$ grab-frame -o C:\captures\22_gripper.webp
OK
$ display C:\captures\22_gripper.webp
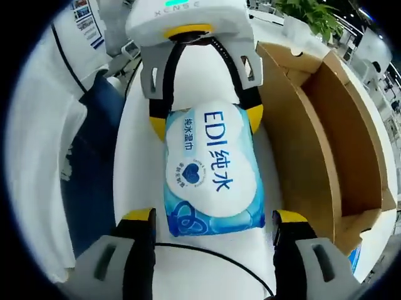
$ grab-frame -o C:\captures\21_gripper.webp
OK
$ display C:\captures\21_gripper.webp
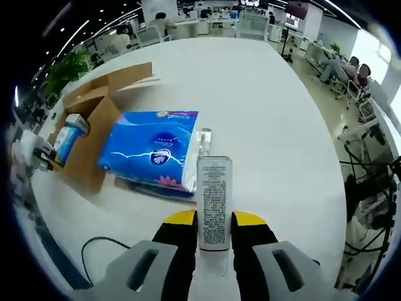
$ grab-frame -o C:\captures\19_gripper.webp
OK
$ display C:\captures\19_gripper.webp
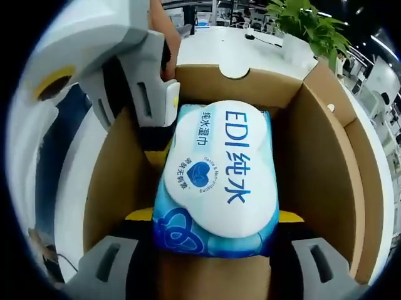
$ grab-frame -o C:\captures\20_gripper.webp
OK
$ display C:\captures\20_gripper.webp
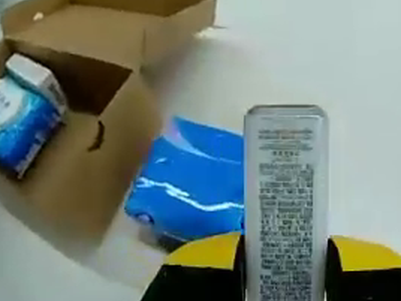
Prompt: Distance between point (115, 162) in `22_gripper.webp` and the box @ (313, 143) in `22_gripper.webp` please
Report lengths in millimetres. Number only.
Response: 261

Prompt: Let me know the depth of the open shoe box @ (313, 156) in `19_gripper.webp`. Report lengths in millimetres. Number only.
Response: 90

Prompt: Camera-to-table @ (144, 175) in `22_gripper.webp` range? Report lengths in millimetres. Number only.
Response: 169

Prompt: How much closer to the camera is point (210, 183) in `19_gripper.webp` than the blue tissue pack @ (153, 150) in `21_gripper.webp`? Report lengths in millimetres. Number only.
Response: 55

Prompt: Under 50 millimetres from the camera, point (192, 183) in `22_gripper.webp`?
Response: nope

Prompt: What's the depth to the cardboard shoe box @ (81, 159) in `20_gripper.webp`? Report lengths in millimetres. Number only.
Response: 253

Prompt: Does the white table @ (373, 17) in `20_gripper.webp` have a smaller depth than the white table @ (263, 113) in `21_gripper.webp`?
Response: nope

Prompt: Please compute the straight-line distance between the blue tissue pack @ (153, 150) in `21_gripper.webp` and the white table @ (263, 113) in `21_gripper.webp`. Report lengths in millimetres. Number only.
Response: 216

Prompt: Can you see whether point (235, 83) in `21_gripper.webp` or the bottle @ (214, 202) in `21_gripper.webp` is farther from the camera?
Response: point (235, 83) in `21_gripper.webp`

